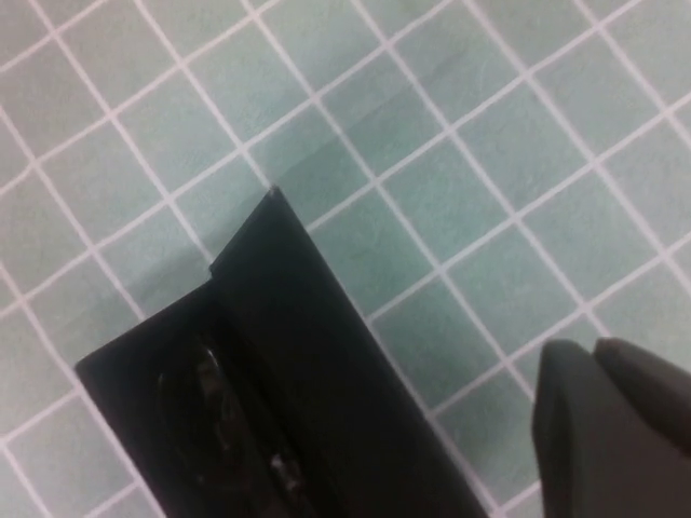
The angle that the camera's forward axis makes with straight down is 6 deg.
